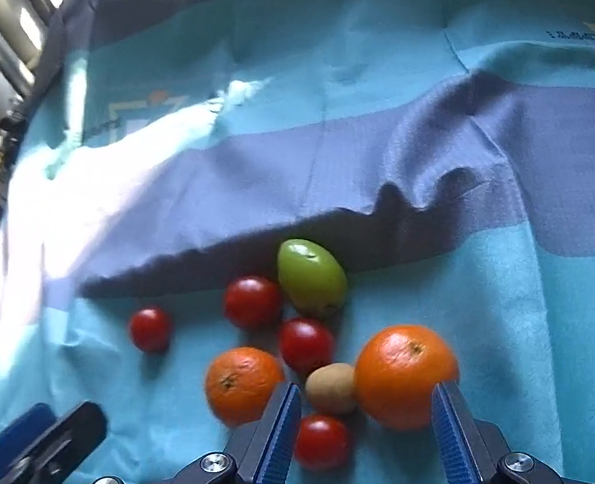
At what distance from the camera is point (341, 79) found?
0.34m

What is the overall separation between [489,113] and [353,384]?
207 millimetres

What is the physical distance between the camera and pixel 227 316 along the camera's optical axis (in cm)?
21.6

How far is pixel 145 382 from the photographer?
0.23 m

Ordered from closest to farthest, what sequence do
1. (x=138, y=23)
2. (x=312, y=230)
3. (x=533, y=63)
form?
1. (x=312, y=230)
2. (x=533, y=63)
3. (x=138, y=23)

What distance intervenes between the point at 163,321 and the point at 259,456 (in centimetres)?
17.3

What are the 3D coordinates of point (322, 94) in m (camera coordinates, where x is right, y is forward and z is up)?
(0.018, 0.331, 0.134)

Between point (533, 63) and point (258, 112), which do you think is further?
point (258, 112)

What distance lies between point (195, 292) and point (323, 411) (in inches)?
4.65

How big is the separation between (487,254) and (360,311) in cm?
7.4

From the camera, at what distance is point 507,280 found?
5.79 inches

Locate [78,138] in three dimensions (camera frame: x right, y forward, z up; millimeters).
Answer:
(-316, 469, 153)

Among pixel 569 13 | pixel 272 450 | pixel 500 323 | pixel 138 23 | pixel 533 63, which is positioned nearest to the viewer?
pixel 272 450

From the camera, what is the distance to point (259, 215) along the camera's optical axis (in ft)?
0.76

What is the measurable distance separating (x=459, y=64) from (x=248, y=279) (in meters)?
0.24

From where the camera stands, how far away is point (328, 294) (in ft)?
0.64

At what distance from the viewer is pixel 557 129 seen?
0.22 m

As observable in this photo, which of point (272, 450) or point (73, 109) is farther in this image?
point (73, 109)

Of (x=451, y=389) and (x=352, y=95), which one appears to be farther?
(x=352, y=95)

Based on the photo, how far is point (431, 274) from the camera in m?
0.19

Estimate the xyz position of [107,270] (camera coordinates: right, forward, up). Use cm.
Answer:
(-14.7, 26.7, -1.7)

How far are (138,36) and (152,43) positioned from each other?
1.28 inches

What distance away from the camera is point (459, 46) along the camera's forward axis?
307mm
